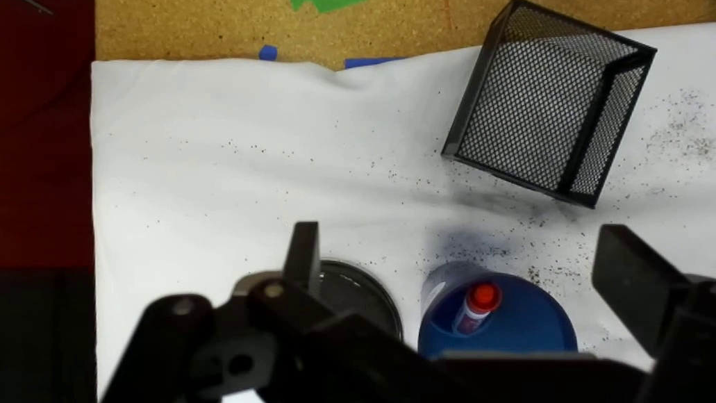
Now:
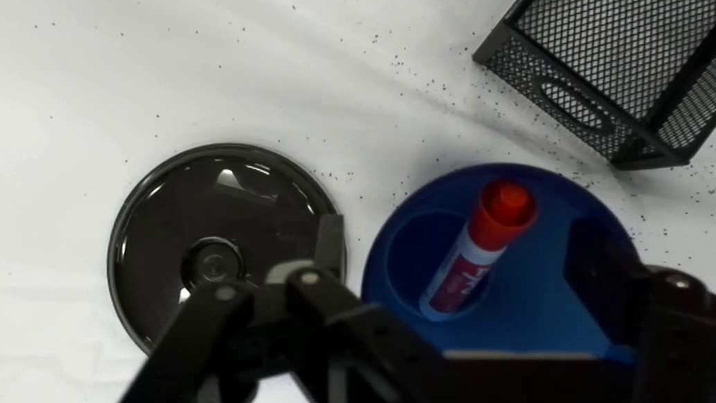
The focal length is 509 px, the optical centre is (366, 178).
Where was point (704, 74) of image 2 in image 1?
[598, 124]
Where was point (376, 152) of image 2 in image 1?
[396, 240]
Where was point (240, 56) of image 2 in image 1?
[287, 204]
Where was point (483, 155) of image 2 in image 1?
[467, 226]
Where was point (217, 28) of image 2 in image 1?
[266, 191]
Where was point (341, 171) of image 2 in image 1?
[377, 259]
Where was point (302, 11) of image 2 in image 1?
[318, 162]
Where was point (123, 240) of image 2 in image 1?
hidden
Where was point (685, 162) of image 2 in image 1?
[592, 208]
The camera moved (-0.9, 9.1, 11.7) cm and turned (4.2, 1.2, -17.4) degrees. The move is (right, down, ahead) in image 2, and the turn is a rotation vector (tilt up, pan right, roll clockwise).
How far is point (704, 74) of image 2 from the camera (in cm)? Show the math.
In image 1: (598, 124)
Lens distortion: small
Corrected for the turn = (598, 124) rotated by (-4.2, -1.2, 17.4) degrees = (585, 231)
Parallax in y = 231 − 74 = 157 px
Pixels from centre = 231 − 178 = 53 px
Depth = (focal length × move down − pixels from centre × move ahead) ÷ parallax = (509 × 9.1 − 53 × 11.7) ÷ 157 = (4631.9 − 620.1) ÷ 157 = 4011.8 ÷ 157 = 25.6 cm
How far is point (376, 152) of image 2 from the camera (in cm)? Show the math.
In image 1: (396, 240)
Lens distortion: small
Corrected for the turn = (396, 240) rotated by (-4.2, -1.2, 17.4) degrees = (360, 282)
Parallax in y = 282 − 152 = 130 px
Pixels from centre = 282 − 178 = 104 px
Depth = (focal length × move down − pixels from centre × move ahead) ÷ parallax = (509 × 9.1 − 104 × 11.7) ÷ 130 = (4631.9 − 1216.8) ÷ 130 = 3415.1 ÷ 130 = 26.3 cm
